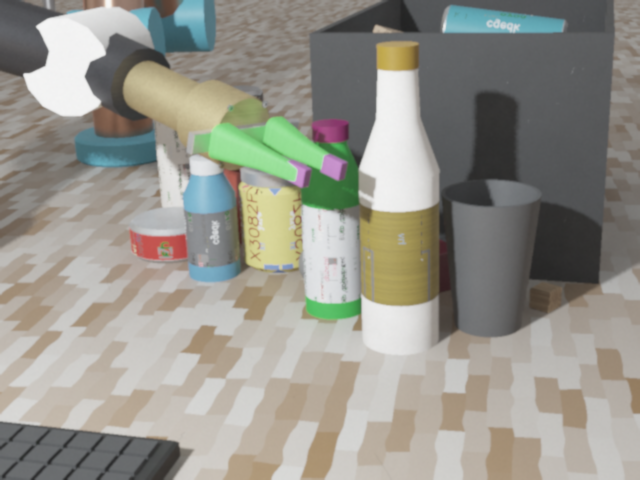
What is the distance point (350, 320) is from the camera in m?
0.795

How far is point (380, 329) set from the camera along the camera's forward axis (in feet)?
2.394

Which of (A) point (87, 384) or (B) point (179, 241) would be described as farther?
(B) point (179, 241)

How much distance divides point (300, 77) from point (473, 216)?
1.283 meters

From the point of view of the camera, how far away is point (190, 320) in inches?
31.77

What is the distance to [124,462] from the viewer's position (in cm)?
57.0

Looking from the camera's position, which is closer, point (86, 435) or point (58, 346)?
point (86, 435)

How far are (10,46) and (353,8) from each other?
258.2 centimetres

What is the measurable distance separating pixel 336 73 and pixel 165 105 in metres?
0.197

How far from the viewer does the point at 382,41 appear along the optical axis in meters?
0.832

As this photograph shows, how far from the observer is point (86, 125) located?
1.577 m

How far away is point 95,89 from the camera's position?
2.478ft

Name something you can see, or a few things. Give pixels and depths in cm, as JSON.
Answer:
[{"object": "cup", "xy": [489, 252], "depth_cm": 72.3}]

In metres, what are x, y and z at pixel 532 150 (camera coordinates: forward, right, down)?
(0.827, 0.184, -0.078)

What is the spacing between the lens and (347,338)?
2.500 feet

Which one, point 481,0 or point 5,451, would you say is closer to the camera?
point 5,451

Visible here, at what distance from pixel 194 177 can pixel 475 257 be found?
0.923 ft

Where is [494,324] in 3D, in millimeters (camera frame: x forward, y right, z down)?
(749, 137, 66)
